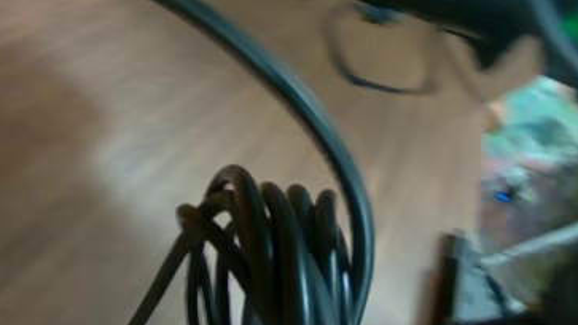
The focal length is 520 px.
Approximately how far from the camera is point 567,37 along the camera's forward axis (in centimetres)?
21.3

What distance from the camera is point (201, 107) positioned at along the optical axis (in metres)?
0.337

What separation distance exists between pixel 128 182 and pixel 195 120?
71 mm

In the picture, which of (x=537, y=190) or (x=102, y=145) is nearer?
(x=102, y=145)

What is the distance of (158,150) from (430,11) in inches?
6.39

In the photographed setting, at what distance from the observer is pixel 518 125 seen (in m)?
2.355

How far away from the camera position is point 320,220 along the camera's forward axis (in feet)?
0.284

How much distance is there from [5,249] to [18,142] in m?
0.051

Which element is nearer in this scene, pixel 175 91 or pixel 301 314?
pixel 301 314

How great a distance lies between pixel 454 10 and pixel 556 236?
2281 millimetres

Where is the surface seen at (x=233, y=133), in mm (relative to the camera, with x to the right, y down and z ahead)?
(-36, -19, 348)

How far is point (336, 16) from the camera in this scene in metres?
0.544

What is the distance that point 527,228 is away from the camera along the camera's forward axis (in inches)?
91.59

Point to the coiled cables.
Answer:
(273,321)

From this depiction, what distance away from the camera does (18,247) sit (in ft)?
0.723

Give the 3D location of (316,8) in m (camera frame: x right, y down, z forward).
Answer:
(0.027, -0.147, 0.514)

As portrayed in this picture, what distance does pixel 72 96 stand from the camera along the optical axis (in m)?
0.272

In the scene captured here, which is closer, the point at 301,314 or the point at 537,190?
the point at 301,314
